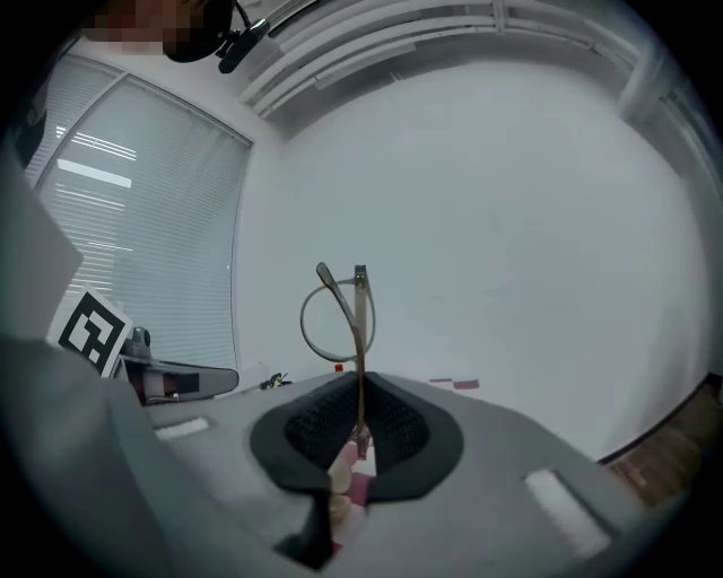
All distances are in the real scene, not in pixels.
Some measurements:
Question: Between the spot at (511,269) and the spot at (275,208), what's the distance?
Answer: ~1.367 meters

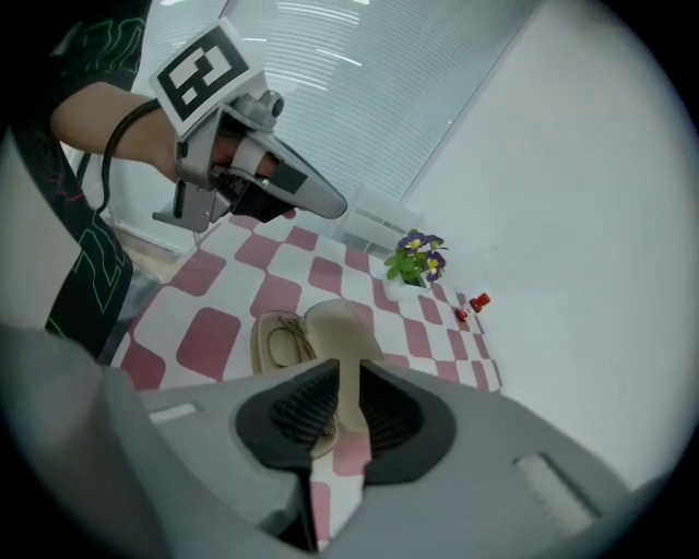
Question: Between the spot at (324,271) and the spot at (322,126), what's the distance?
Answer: ~0.619 meters

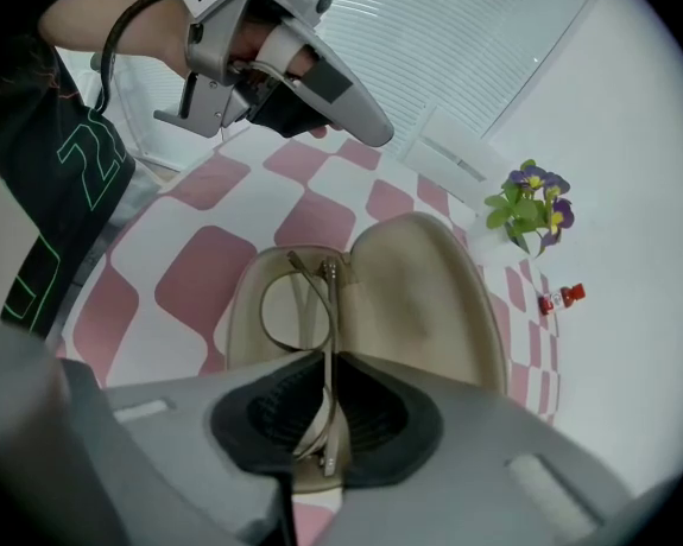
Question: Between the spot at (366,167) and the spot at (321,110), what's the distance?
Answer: ~0.159 meters

